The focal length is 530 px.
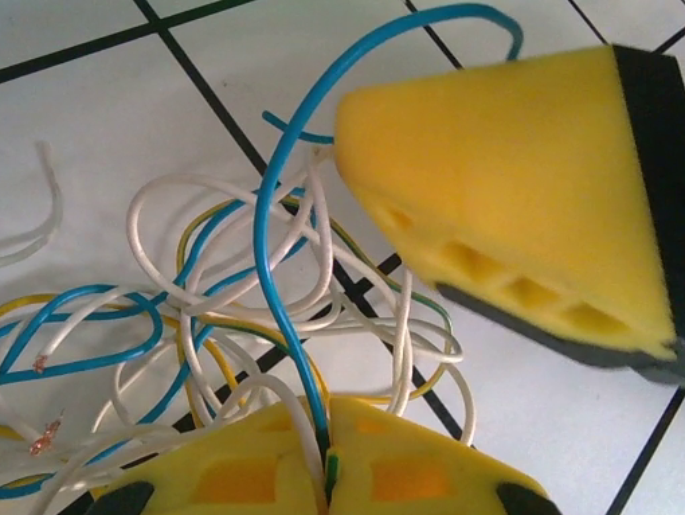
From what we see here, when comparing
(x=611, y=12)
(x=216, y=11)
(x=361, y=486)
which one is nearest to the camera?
(x=361, y=486)

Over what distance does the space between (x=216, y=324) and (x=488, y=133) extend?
0.264ft

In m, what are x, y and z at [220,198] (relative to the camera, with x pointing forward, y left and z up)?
(0.146, 0.034, 0.017)

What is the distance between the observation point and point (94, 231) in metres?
0.13

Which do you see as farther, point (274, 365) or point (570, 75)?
point (274, 365)

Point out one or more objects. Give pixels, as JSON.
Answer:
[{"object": "cables", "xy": [216, 312]}]

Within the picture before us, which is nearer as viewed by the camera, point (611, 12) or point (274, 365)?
point (274, 365)

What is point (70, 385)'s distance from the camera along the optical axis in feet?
0.38

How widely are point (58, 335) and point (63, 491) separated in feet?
0.11

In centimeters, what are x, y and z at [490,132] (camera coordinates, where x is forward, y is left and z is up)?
(8.1, -2.2, 1.9)

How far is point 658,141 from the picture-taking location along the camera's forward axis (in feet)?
0.28

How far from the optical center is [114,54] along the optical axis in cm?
14.5

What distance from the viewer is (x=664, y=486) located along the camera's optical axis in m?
0.18

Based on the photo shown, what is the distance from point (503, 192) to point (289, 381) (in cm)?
8.1

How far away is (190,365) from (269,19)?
0.386ft

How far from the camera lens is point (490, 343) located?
0.17 metres

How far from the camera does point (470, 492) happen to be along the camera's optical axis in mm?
65

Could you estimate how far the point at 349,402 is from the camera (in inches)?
3.57
